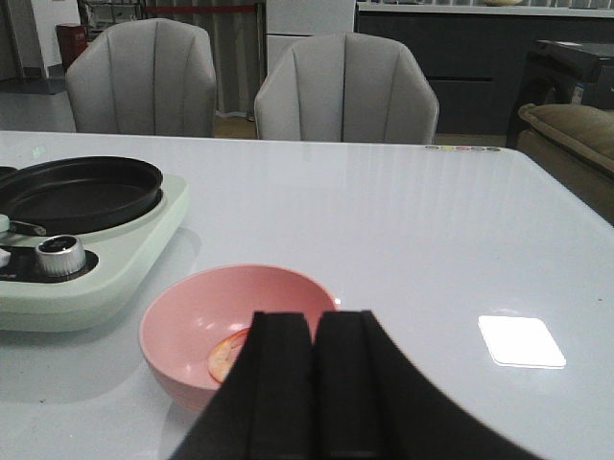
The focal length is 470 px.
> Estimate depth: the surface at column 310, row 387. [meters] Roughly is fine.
Approx. 0.09m
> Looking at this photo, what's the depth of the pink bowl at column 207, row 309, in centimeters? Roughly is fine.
Approx. 37cm
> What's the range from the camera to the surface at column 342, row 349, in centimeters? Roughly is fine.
Approx. 10cm
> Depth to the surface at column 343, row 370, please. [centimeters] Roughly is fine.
Approx. 9cm
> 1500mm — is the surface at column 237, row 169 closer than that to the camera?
Yep
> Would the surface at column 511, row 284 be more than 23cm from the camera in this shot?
Yep
